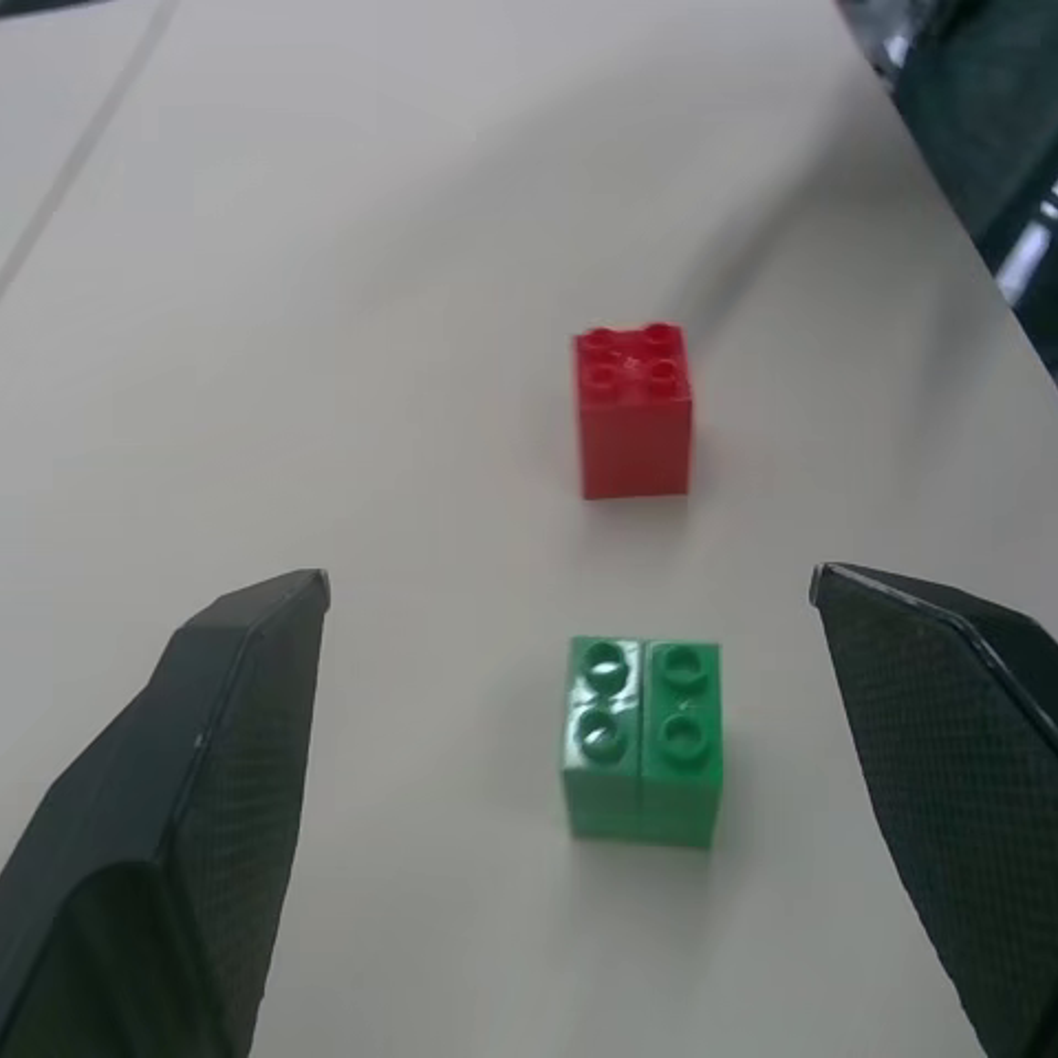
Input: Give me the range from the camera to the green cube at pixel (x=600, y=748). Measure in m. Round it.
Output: 0.17 m
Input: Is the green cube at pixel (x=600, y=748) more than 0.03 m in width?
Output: No
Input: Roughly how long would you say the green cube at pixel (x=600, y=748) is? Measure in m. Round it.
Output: 0.04 m
